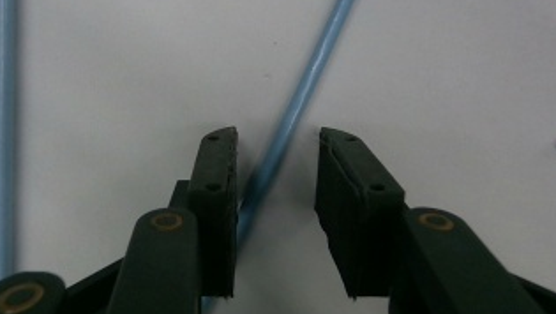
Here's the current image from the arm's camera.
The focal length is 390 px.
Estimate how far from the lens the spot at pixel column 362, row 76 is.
~10.6 centimeters
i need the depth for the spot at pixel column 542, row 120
~11.0 centimeters
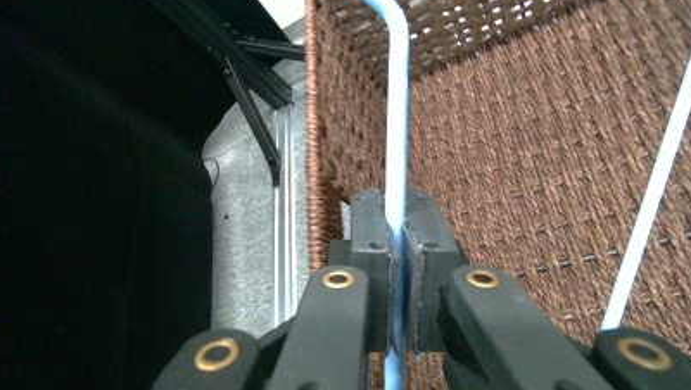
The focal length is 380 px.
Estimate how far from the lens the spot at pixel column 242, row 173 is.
~133.5 centimeters
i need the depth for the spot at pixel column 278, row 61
~140.3 centimeters
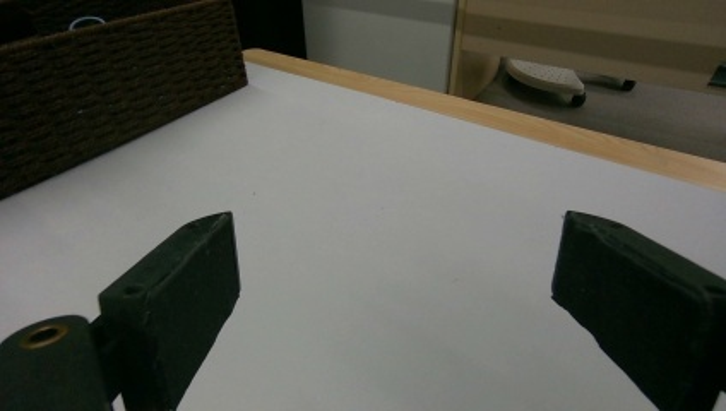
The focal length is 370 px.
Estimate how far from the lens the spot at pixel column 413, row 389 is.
~21.1 centimeters
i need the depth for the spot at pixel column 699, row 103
~158.6 centimeters
